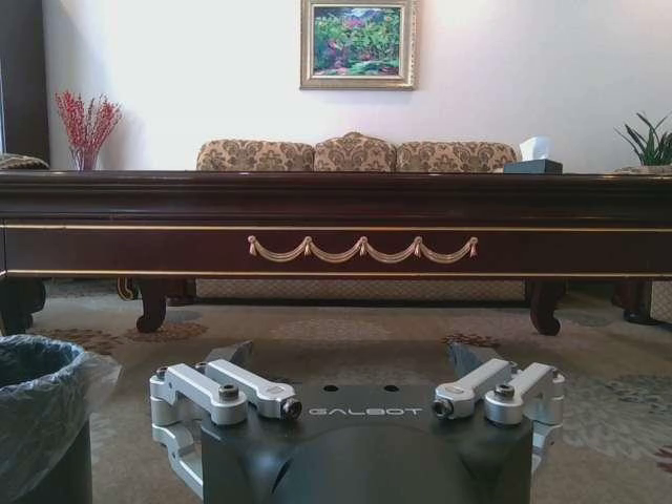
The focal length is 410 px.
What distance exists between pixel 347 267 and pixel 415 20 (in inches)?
103.43

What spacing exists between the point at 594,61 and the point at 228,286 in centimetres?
287.2

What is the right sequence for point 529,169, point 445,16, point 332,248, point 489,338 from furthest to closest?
point 445,16 > point 489,338 > point 529,169 > point 332,248

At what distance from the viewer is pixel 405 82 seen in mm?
2847

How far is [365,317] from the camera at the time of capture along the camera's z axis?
71.43 inches

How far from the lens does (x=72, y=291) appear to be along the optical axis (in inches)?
92.78

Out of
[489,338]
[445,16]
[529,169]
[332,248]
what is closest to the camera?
[332,248]

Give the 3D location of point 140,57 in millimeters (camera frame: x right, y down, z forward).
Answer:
(-1338, -1391, 2868)

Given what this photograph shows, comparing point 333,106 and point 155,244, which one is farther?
point 333,106

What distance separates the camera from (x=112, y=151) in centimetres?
292.5

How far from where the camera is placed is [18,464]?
1.218ft

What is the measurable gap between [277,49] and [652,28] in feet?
8.429

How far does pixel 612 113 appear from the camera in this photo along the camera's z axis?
2.824 meters

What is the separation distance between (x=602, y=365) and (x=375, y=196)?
0.926 metres

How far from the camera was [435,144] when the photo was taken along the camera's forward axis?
2.619 meters

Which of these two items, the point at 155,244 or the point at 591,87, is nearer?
the point at 155,244

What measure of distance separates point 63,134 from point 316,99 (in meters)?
1.826

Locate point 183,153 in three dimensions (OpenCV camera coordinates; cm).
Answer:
(-105.0, -72.0, 292.2)

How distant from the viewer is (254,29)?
2.841 m

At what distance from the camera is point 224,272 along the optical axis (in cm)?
81.8

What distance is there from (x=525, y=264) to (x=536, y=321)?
862mm

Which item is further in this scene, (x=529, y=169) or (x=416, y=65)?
(x=416, y=65)

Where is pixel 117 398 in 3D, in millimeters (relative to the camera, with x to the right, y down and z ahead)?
(-503, 339, 963)
